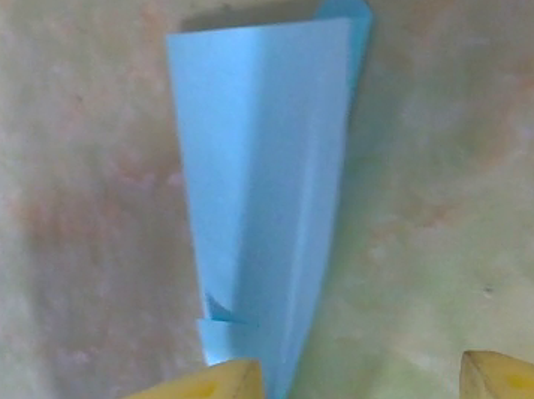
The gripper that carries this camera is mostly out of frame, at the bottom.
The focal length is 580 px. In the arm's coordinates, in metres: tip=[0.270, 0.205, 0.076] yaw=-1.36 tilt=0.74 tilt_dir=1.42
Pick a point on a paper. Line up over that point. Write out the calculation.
Paper: at (264, 93)
Going straight down, the gripper lands at: (525, 266)
Gap right in the image ≈ -0.082 m
Gap up in the image ≈ 0.039 m
Image right, in the arm's axes = (cos(yaw), sin(yaw)) = (cos(-1.36), sin(-1.36)) = (0.209, -0.978)
Image up, in the arm's axes = (-sin(yaw), cos(yaw)) = (0.978, 0.209)
Move = gap right × image right + gap up × image up = -0.082 × (0.209, -0.978) + 0.039 × (0.978, 0.209) = (0.021, 0.088) m
Goal = tip + move = (0.270, 0.205) + (0.021, 0.088) = (0.291, 0.293) m
Distance to move = √(0.021² + 0.088²) = 0.090 m
Lined up before the move (within 0.02 m)? 0.090 ≥ 0.02, so no
